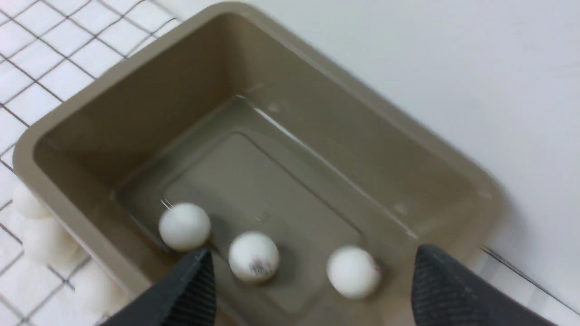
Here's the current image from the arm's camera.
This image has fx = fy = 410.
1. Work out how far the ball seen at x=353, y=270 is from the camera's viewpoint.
About 29.6 centimetres from the camera.
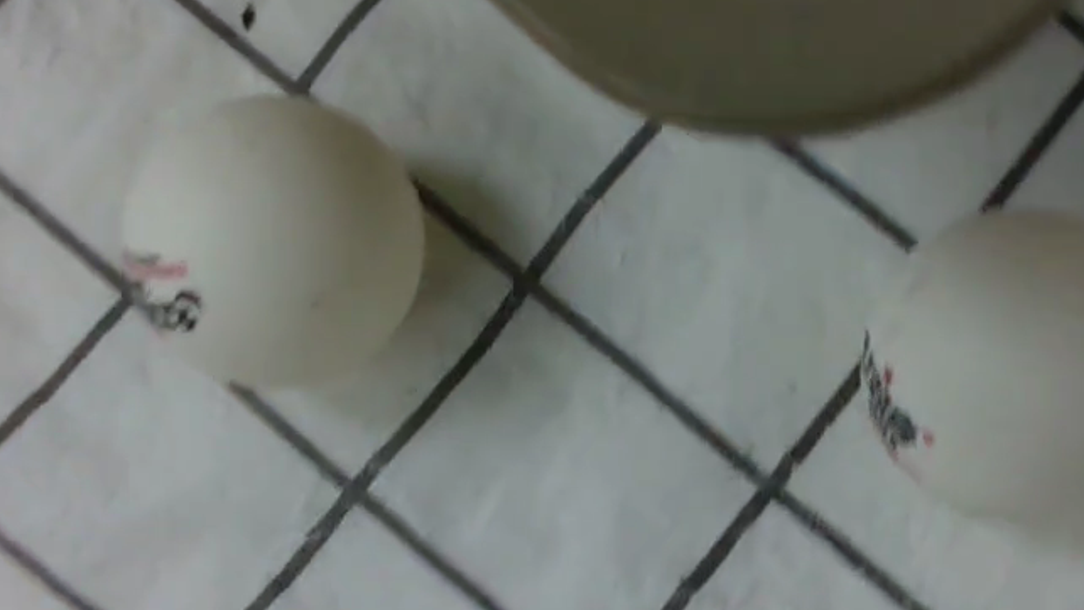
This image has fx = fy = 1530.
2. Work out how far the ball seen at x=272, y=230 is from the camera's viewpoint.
About 19.8 centimetres from the camera.
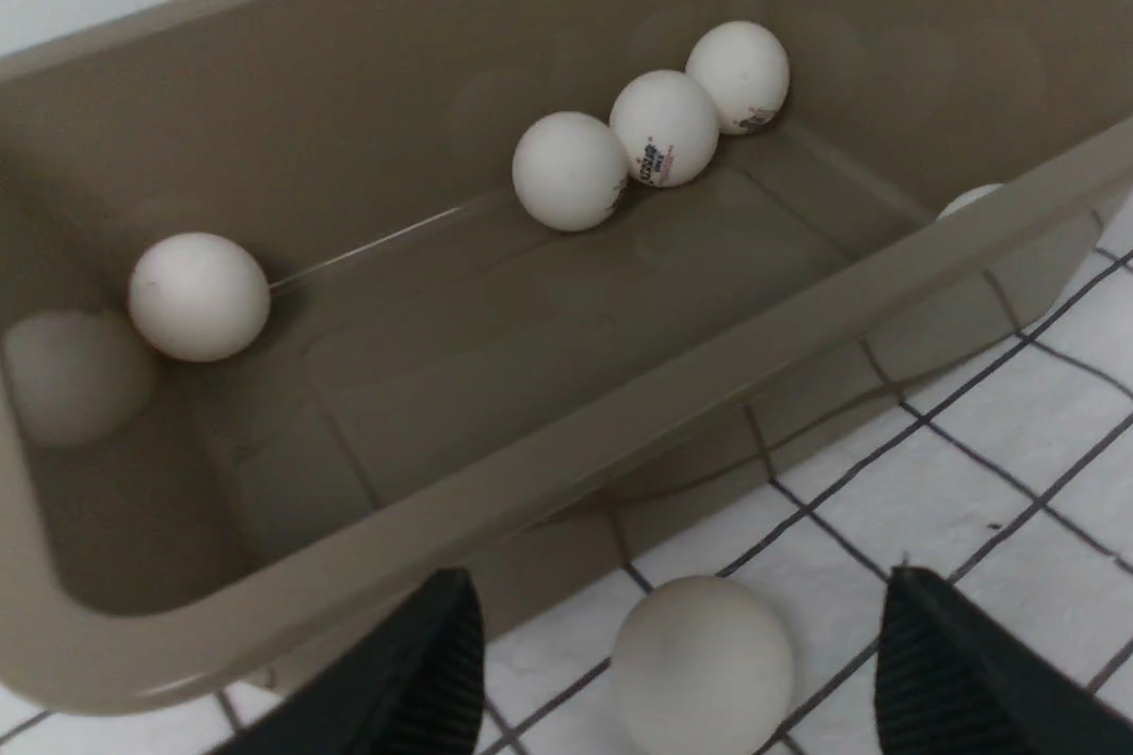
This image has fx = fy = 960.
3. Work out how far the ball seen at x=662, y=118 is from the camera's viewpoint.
About 34.9 centimetres from the camera.
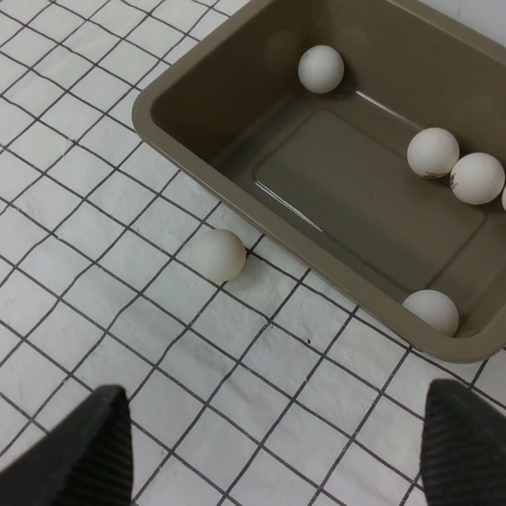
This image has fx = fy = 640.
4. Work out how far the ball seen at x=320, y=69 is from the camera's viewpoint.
About 54.4 centimetres from the camera.
